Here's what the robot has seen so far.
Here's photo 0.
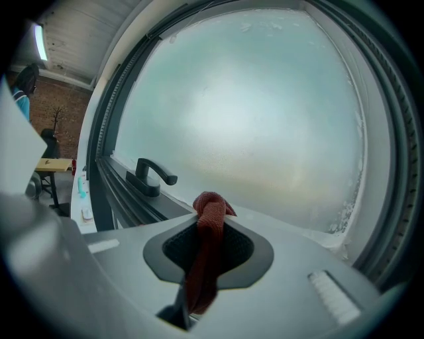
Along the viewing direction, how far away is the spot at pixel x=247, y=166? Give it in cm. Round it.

13

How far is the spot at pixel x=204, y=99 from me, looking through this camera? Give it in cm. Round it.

16

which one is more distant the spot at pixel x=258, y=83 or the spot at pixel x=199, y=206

spot at pixel x=258, y=83

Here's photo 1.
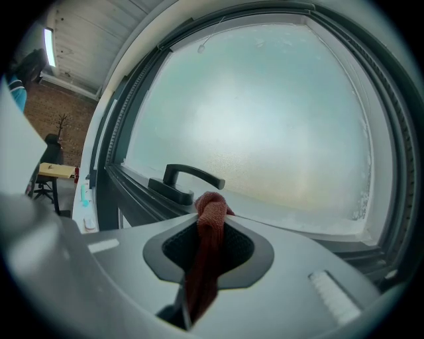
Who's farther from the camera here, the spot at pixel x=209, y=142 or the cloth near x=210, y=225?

spot at pixel x=209, y=142

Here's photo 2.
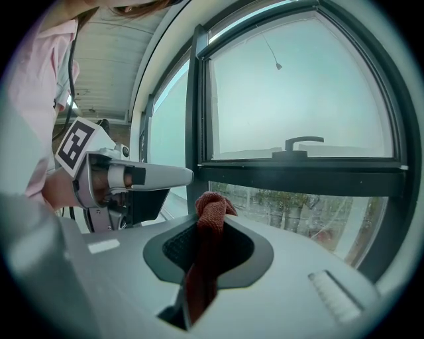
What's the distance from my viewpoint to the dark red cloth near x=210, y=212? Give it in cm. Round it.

6

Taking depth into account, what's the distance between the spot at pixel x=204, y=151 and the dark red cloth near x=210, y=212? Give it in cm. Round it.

49

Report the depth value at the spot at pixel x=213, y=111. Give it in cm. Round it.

56

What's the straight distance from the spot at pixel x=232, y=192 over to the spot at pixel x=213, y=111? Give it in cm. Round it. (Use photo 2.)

48

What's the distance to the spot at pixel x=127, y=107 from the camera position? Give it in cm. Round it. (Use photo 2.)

234

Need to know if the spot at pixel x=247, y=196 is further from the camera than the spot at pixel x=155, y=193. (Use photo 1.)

No.

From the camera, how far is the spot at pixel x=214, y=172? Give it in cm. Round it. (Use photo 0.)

15

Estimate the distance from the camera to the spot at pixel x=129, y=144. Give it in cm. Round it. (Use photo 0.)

28

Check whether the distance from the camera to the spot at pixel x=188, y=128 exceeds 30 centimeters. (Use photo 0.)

No.

